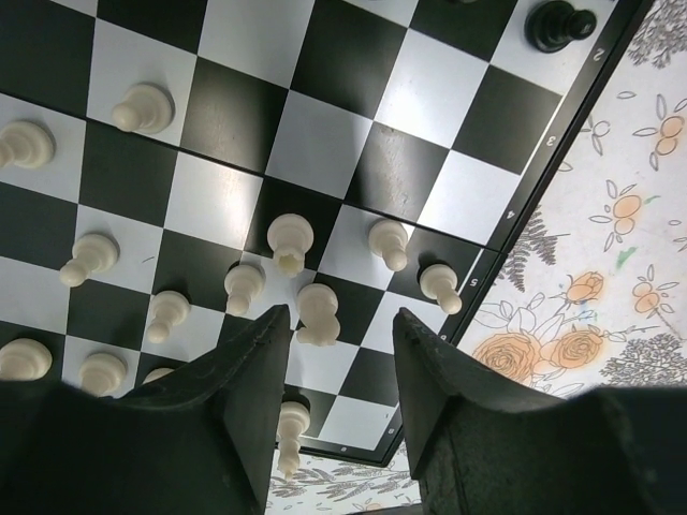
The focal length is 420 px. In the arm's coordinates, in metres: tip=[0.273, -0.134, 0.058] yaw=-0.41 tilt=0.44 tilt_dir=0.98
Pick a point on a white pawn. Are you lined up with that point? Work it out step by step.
White pawn: pixel (97, 254)
Where the gripper would land: (334, 276)
Error right in the picture ≈ -0.091 m
Error up in the picture ≈ 0.015 m
Picture right, in the arm's axes = (cos(yaw), sin(yaw)) = (cos(-0.41), sin(-0.41)) = (0.917, -0.399)
Picture up, in the arm's axes = (-sin(yaw), cos(yaw)) = (0.399, 0.917)
Move = error right × picture right + error up × picture up = -0.091 × (0.917, -0.399) + 0.015 × (0.399, 0.917) = (-0.077, 0.050) m
New position = tip + move = (0.273, -0.134) + (-0.077, 0.050) = (0.196, -0.084) m
Distance to move = √((-0.077)² + 0.050²) = 0.092 m
Lined up (within 0.02 m)? 0.092 ≥ 0.02, so no
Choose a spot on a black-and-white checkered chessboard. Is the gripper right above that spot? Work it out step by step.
Black-and-white checkered chessboard: pixel (325, 112)
Where the gripper would land: (334, 276)
Error right in the picture ≈ -0.004 m
Error up in the picture ≈ 0.066 m
Picture right, in the arm's axes = (cos(yaw), sin(yaw)) = (cos(-0.41), sin(-0.41)) = (0.917, -0.399)
Picture up, in the arm's axes = (-sin(yaw), cos(yaw)) = (0.399, 0.917)
Move = error right × picture right + error up × picture up = -0.004 × (0.917, -0.399) + 0.066 × (0.399, 0.917) = (0.023, 0.062) m
New position = tip + move = (0.273, -0.134) + (0.023, 0.062) = (0.296, -0.072) m
Distance to move = √(0.023² + 0.062²) = 0.066 m
Lined up (within 0.02 m)? 0.066 ≥ 0.02, so no
